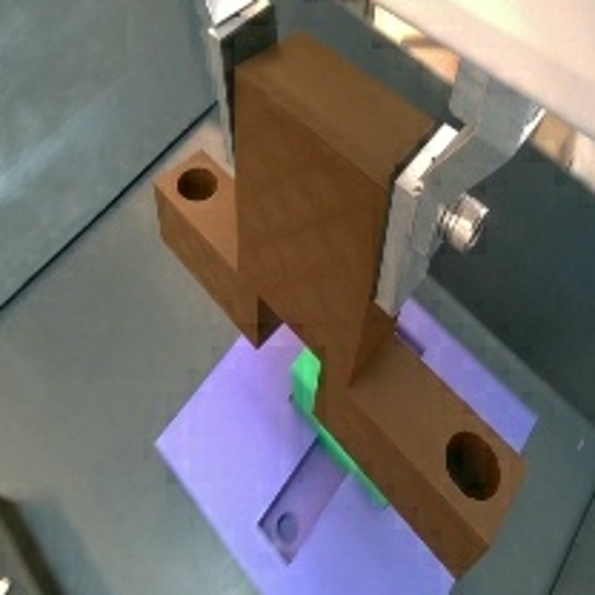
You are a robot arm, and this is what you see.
Q: Depth reading at point (281, 507), in millimetres? Digits only.
A: 373
Q: Point (52, 544) vs point (424, 10): how much deeper into the scene is the first, in millimetres? Digits only.
A: 319
Q: Identify the one closer to the camera: point (410, 556) or the board near (310, 453).
A: point (410, 556)
Q: How far into the scene is point (261, 510), counting from the camera, in millimetres? Digits only.
A: 352
Q: which of point (141, 513) and point (467, 7) does the camera see from farther away
A: point (141, 513)
